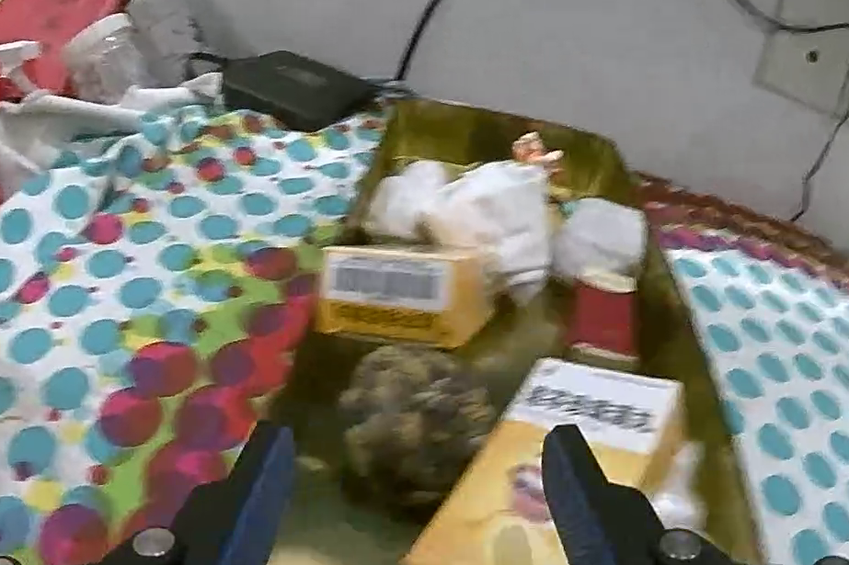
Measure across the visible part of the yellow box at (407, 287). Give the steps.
Real size ~ 3.0 cm
Opposite edges: (401, 339), (412, 248)
Size in the image = sqrt((412 - 401)**2 + (339 - 248)**2) = 92 px
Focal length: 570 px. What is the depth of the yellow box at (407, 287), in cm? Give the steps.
Depth = focal length * real size / size in the image = 570 * 3.0 / 92 = 18.6 cm
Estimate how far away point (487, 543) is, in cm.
14.4
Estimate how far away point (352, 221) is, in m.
0.259
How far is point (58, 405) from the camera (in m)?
0.202
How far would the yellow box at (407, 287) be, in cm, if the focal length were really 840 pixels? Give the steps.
Depth = focal length * real size / size in the image = 840 * 3.0 / 92 = 27.4 cm
